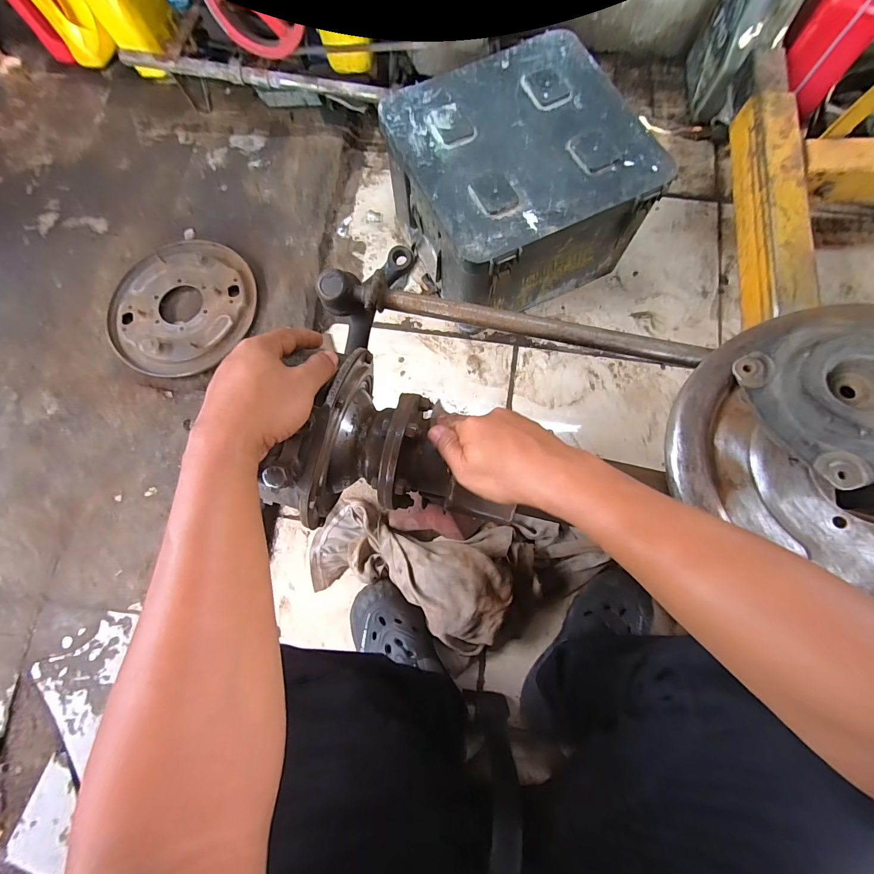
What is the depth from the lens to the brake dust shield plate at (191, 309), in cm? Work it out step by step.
Edge pixels: (107, 311), (256, 310)
Physical span across the view ≈ 30.8 cm
Span in pixels = √((256 - 107)² + (311 - 310)²) = 149 px
Focal length ≈ 380 px
Depth = focal length · physical span / span in pixels = 380 · 30.8 / 149 = 78.6 cm
